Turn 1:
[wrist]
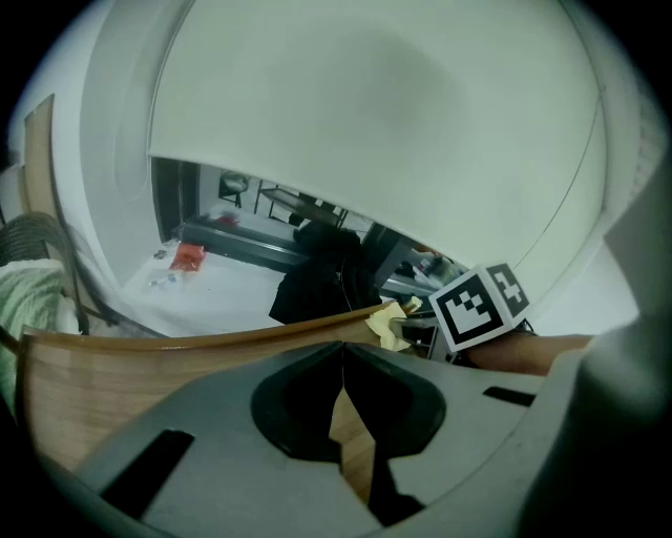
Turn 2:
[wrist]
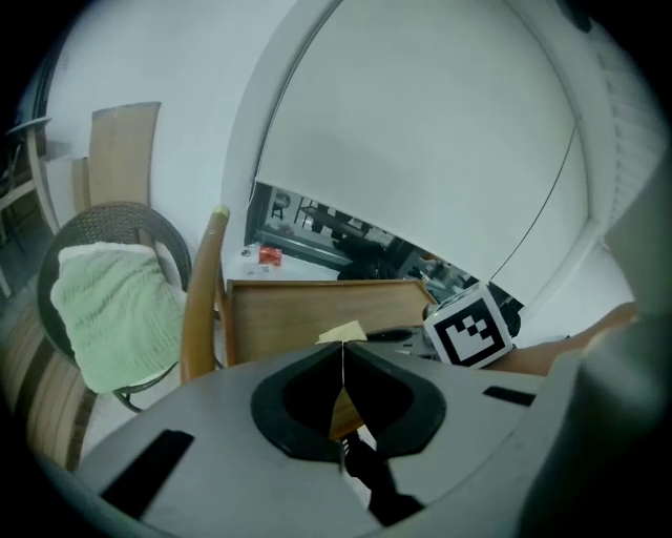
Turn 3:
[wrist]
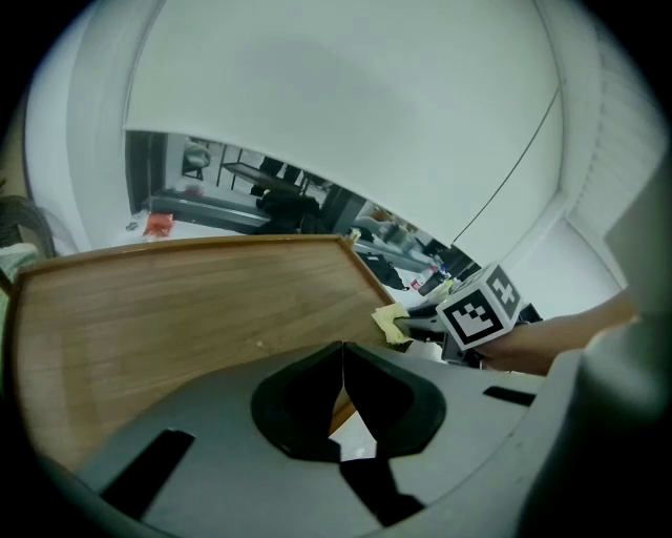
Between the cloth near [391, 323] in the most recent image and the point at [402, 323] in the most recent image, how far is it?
About 1.0 inches.

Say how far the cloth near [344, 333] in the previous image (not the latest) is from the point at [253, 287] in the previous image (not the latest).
About 7.8 inches.

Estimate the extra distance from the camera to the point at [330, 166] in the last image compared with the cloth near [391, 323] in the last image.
About 7.5 inches.

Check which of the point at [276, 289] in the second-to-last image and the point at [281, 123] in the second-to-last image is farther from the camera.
The point at [281, 123] in the second-to-last image.

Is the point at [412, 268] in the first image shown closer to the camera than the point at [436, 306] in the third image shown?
No.

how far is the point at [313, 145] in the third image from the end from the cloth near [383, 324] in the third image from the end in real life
About 15.6 inches.

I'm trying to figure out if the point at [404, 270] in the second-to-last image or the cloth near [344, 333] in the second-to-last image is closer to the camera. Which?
The cloth near [344, 333] in the second-to-last image.

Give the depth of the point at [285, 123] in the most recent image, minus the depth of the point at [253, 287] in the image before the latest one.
2.0 inches.

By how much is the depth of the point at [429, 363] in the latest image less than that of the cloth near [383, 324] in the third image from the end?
7.5 inches.

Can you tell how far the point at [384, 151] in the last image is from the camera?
About 18.3 inches.

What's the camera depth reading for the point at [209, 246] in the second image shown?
About 6.0 inches.

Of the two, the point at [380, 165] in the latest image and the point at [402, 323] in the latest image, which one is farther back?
The point at [380, 165] in the latest image.

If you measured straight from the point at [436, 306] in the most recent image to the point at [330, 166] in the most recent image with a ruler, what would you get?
About 19.3 inches.

